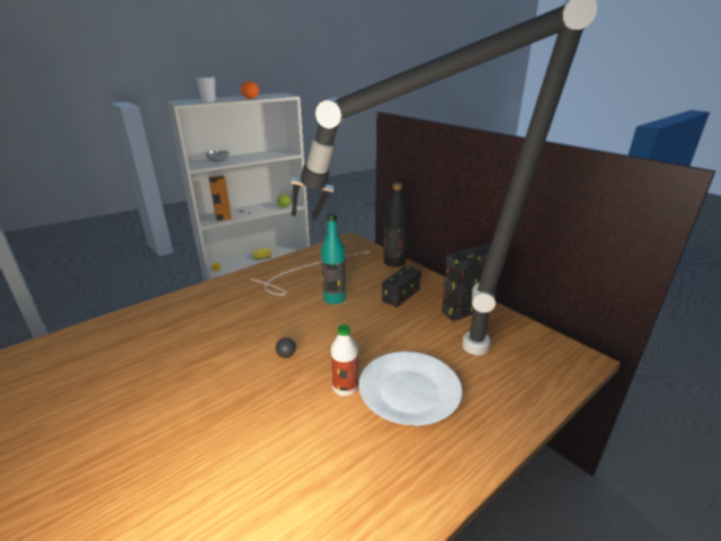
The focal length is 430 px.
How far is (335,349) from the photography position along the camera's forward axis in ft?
3.29

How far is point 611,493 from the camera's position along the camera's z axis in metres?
1.47

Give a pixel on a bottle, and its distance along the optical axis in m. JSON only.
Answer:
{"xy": [345, 362], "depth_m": 1.005}

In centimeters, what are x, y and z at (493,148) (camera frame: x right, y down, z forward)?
(44.1, -40.3, 141.8)

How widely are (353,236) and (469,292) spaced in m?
0.73

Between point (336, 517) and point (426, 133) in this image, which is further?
point (426, 133)

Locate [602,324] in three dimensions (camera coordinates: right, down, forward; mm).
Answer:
(743, 164, 1320)

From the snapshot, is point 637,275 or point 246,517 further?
point 637,275

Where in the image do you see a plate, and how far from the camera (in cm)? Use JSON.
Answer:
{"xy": [410, 388], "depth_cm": 107.2}

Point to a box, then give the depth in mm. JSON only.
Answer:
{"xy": [401, 286], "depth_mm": 1375}

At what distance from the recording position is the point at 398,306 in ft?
4.58

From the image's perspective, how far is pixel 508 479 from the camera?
874 mm

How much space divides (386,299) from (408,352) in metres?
0.28

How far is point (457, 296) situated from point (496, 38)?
69.6 cm

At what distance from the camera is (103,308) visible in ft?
8.13

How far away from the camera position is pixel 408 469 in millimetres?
877

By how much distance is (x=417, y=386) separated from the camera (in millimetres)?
1079

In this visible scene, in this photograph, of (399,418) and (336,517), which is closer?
(336,517)

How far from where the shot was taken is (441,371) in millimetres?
1109

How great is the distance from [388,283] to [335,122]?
1.947ft
